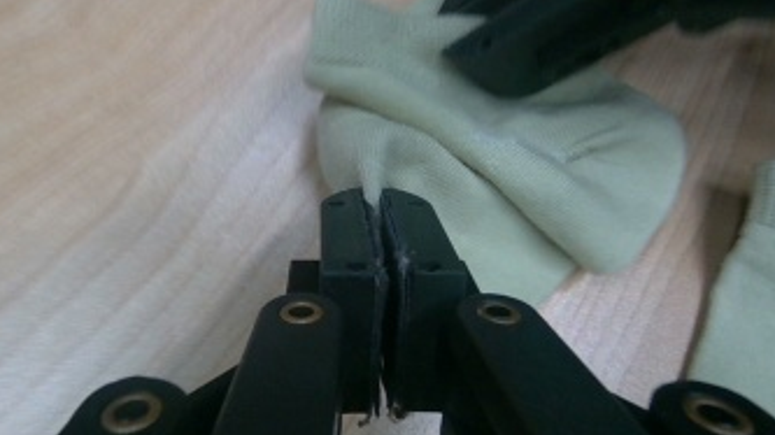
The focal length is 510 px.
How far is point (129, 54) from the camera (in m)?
0.140
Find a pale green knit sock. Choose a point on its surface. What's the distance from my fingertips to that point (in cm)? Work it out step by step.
Where the fingertips would meet: pixel (366, 250), depth ~ 11.4 cm
Pale green knit sock: pixel (543, 173), depth ~ 10.3 cm
Forward = object depth - fingertip depth = 10.3 - 11.4 = -1.1 cm
Right of the fingertips ~ 3.5 cm
Down from the fingertips ~ -1.6 cm
Distance = sqrt(forward**2 + right**2 + down**2) = sqrt((-1.1)**2 + 3.5**2 + (-1.6)**2) = 4.0 cm
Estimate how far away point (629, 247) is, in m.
0.117
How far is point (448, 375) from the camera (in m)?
0.075
